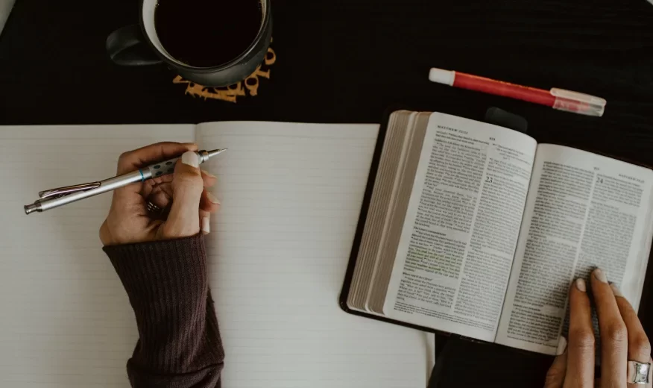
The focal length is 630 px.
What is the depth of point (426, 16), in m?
0.50
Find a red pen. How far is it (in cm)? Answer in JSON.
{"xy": [522, 92], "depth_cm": 48.4}
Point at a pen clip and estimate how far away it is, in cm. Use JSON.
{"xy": [68, 190], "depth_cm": 42.6}
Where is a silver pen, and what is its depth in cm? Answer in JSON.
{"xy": [106, 184], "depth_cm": 43.3}
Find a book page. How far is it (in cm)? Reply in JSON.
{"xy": [460, 227], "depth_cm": 46.6}
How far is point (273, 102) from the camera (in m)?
0.49
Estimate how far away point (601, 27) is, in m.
0.49
